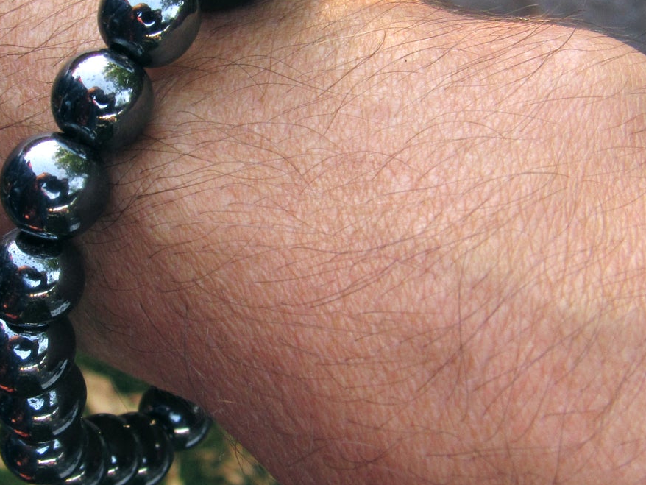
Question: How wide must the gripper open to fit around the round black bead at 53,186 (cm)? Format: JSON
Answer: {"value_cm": 1.0}

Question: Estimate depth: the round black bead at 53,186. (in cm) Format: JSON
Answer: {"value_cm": 14.1}

